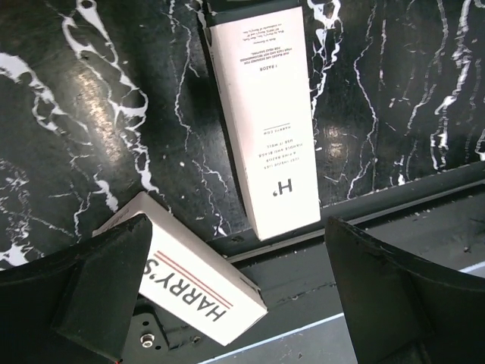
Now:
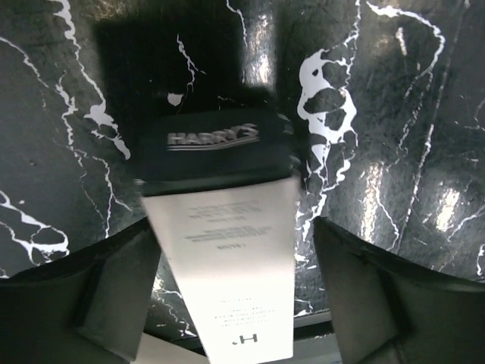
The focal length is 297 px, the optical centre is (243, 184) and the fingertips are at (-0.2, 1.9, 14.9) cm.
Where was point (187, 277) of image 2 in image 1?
[241, 102]
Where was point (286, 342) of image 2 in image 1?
[310, 194]
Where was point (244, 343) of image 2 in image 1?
[282, 194]
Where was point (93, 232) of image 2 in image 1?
[168, 96]
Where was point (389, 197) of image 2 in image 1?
[365, 79]
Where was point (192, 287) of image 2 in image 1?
[244, 114]
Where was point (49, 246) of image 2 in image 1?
[132, 109]
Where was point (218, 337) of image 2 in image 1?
[263, 186]
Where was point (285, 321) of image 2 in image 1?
[309, 161]
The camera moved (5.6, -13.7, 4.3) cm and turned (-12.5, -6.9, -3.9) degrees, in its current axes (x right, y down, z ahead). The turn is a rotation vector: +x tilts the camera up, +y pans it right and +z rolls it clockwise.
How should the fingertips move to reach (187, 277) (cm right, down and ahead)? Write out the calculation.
Match in image 1: (241, 102)
Lens distortion: small
Corrected for the turn = (241, 102) rotated by (12.5, 6.9, 3.9) degrees = (287, 27)
Disparity in y = 27 - 277 = -250 px
Pixels from centre = 27 - 184 = -157 px
Depth = (focal length * move down - pixels from centre * move ahead) / disparity = (297 * (-13.7) - (-157) * 4.3) / (-250) = (-4068.9 - (-675.1)) / (-250) = -3393.8 / (-250) = 13.6 cm
Right of the camera = (x - centre x) * depth / focal length = (187 - 243) * 13.6 / 297 = -2.6 cm
Down from the camera = (y - centre y) * depth / focal length = (277 - 184) * 13.6 / 297 = 4.3 cm
Offset = (right, down, depth) - fingertips = (-2.6, 4.3, 13.6) - (-0.2, 1.9, 14.9) = (-2.4, 2.4, -1.3) cm
If I closed now, would that point be between the fingertips? maybe
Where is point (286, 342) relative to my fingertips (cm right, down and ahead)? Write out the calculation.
Match in image 1: (310, 194)
Lens distortion: small
Corrected for the turn = (310, 194) rotated by (12.5, 6.9, 3.9) degrees = (352, 134)
Disparity in y = 134 - 342 = -208 px
Pixels from centre = 134 - 184 = -50 px
Depth = (focal length * move down - pixels from centre * move ahead) / disparity = (297 * (-13.7) - (-50) * 4.3) / (-208) = (-4068.9 - (-215)) / (-208) = -3853.9 / (-208) = 18.5 cm
Right of the camera = (x - centre x) * depth / focal length = (286 - 243) * 18.5 / 297 = 2.7 cm
Down from the camera = (y - centre y) * depth / focal length = (342 - 184) * 18.5 / 297 = 9.8 cm
Offset = (right, down, depth) - fingertips = (2.7, 9.8, 18.5) - (-0.2, 1.9, 14.9) = (2.9, 7.9, 3.6) cm
If I closed now, would that point be between the fingertips? no
